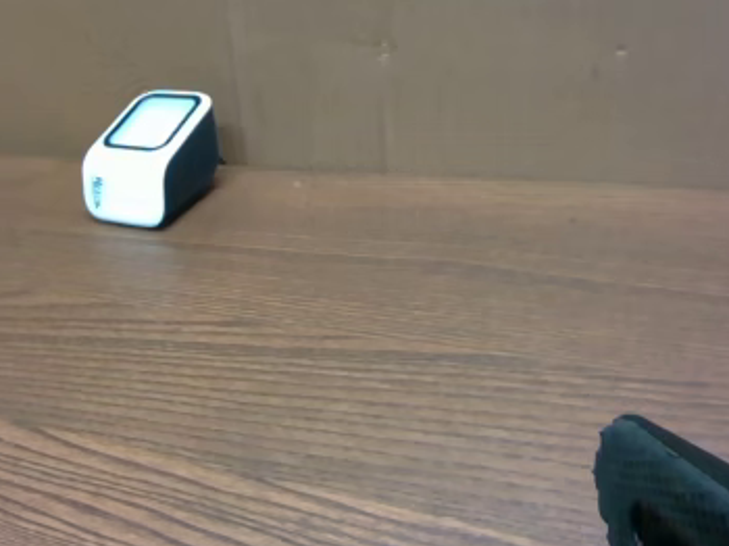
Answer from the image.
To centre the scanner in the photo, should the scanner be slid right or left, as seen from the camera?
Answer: right
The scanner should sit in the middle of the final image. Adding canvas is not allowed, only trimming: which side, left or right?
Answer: right
